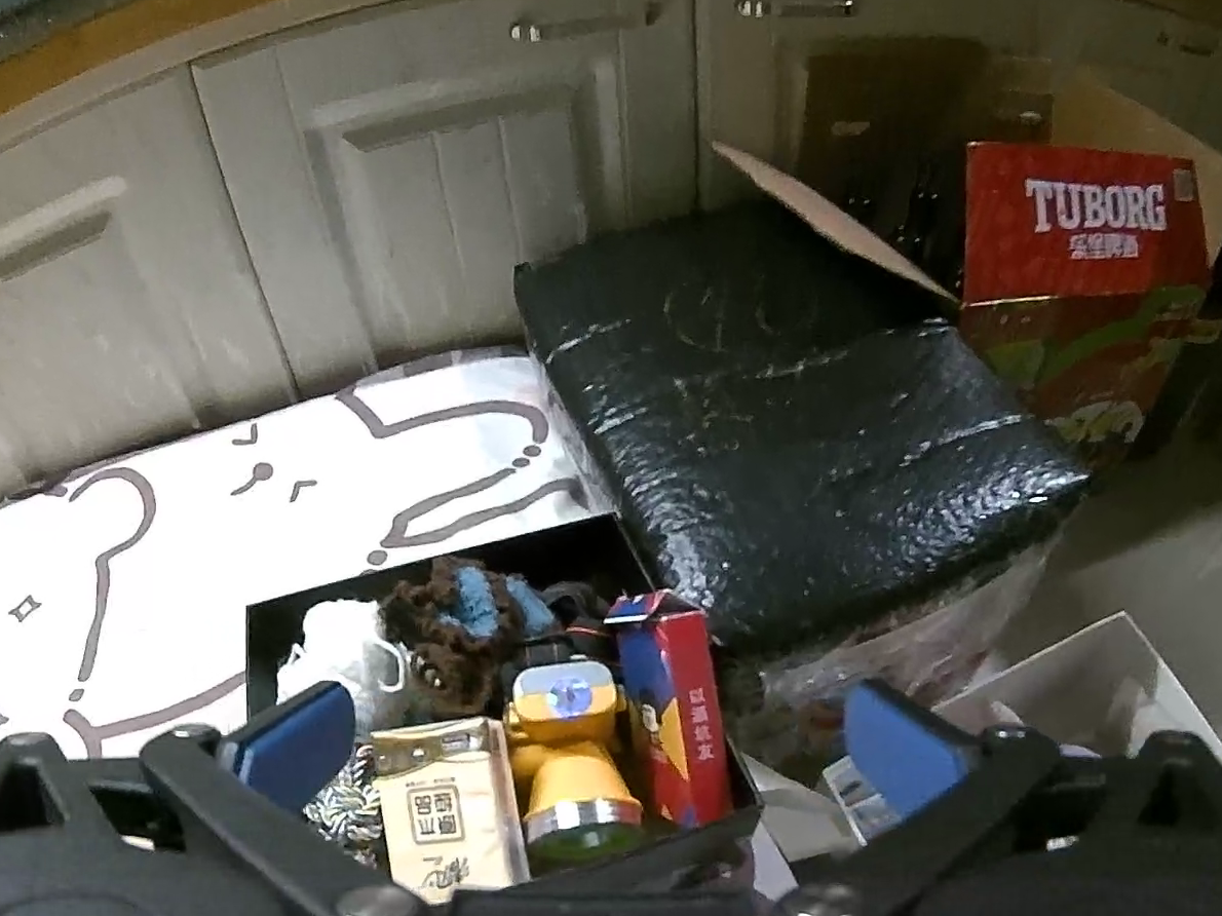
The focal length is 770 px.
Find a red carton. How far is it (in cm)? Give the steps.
Position in the image: (661, 636)
Edges: (649, 594), (706, 822)
Apparent span = sqrt((706 - 649)^2 + (822 - 594)^2) = 235 px
True span: about 9.6 cm
Distance from the camera = focal length * true span / apparent span = 770 * 9.6 / 235 = 31.5 cm
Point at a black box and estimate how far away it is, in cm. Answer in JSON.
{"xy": [593, 547], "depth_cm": 40.0}
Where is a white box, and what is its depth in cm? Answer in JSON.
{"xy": [1101, 686], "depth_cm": 44.9}
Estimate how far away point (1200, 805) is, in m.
0.06
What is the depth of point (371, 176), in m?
0.49
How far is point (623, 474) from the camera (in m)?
0.40
